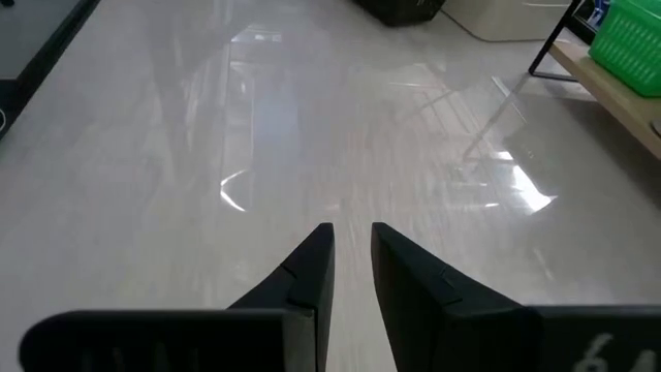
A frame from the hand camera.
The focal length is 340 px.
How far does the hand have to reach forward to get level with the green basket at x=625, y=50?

Around 0.308 metres.

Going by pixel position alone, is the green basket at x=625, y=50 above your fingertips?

Yes.

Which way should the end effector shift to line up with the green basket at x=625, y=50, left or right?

Right.

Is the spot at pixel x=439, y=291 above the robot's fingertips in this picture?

No.

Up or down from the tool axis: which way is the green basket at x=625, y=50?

Up.

